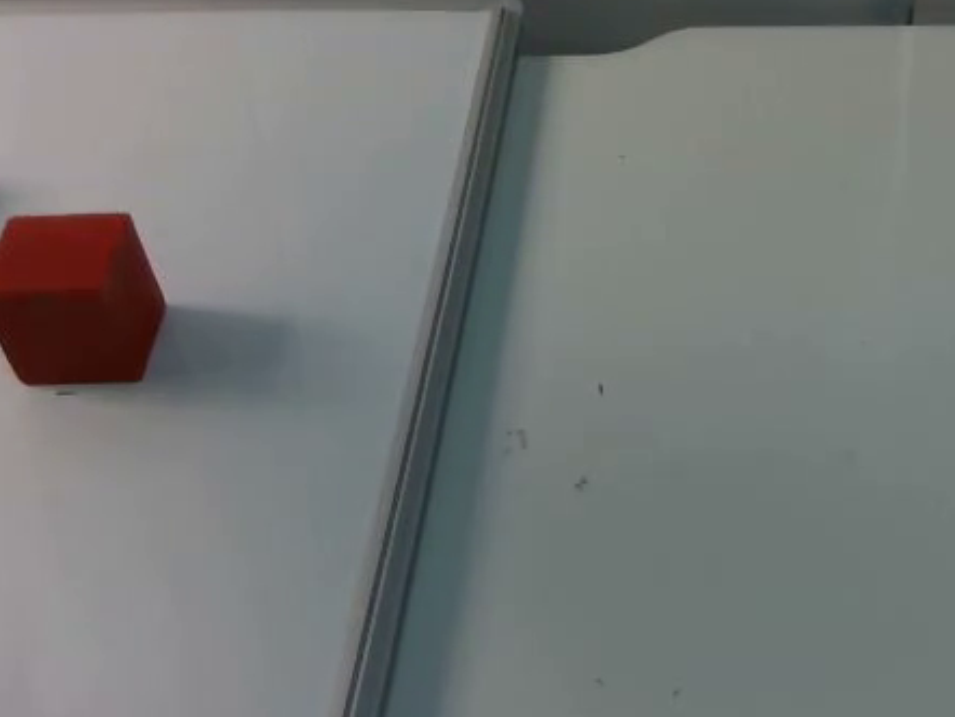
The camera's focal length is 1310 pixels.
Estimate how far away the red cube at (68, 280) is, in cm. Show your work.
Physical size ≈ 6.6 cm
Edges: (66, 217), (72, 383)
Size in the image = √((72 − 66)² + (383 − 217)²) = 166 px
Distance from the camera = focal length × physical size / size in the image = 1310 × 6.6 / 166 = 52.1 cm
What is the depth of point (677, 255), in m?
0.594
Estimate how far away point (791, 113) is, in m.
0.664
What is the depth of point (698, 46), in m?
0.710
